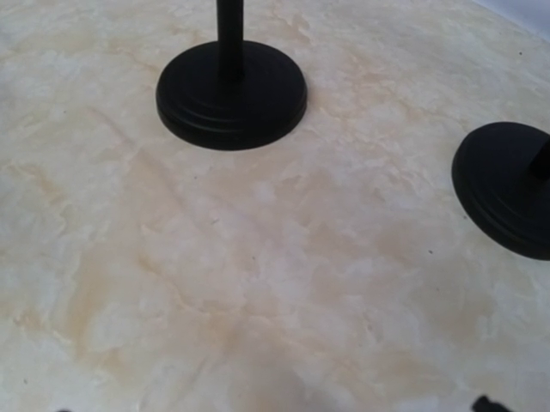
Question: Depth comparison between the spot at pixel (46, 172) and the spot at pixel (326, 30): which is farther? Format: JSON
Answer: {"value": "spot at pixel (326, 30)"}

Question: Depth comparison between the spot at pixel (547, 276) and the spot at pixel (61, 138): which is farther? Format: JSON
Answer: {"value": "spot at pixel (61, 138)"}

